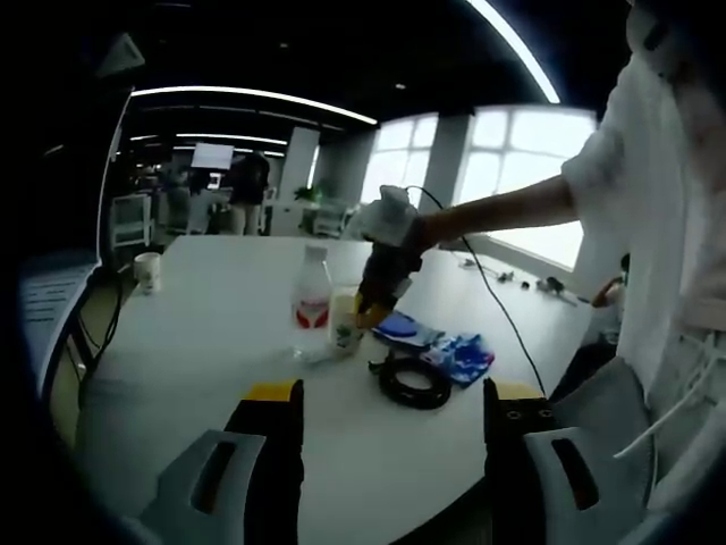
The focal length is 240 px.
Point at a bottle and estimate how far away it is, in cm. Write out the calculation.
Position in the image: (313, 288)
Endpoints: (291, 300), (329, 305)
Apparent size = sqrt((329 - 291)^2 + (305 - 300)^2) = 38 px
Physical size ≈ 5.2 cm
Depth = focal length * physical size / apparent size = 240 * 5.2 / 38 = 32.8 cm
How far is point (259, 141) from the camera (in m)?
4.666
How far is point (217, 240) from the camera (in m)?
0.831
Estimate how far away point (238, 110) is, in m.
3.338
